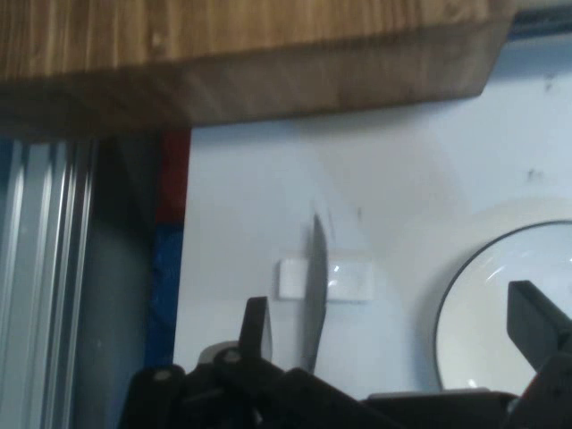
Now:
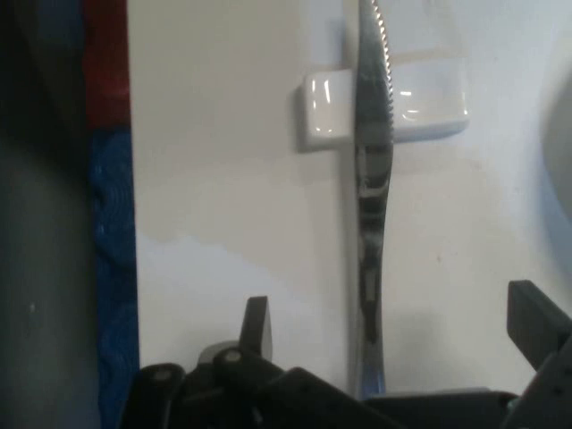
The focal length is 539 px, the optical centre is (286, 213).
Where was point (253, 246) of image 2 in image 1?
hidden
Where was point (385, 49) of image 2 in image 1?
[327, 252]
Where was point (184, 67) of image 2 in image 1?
[215, 240]
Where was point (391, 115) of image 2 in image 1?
[326, 292]
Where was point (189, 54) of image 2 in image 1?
[219, 233]
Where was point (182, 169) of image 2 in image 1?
[206, 301]
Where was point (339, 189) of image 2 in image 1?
[295, 326]
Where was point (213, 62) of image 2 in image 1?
[232, 239]
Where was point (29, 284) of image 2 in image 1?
[101, 330]
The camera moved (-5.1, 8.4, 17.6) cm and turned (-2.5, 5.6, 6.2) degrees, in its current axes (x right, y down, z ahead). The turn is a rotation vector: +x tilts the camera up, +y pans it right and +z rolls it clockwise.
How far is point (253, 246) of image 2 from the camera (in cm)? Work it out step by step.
In image 1: hidden, so can't triangulate
Estimated depth ≈ 25.7 cm
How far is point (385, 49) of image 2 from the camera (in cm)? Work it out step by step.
In image 1: (327, 252)
Lens distortion: small
With the camera's turn undone = (327, 252) rotated by (2.5, -5.6, -6.2) degrees = (277, 227)
Parallax in y = 227 - 49 = 178 px
Pixels from centre = 227 - 213 = 14 px
Depth = (focal length * move down - pixels from centre * move ahead) / parallax = (539 * 8.4 - 14 * 17.6) / 178 = (4527.6 - 246.4) / 178 = 4281.2 / 178 = 24.1 cm
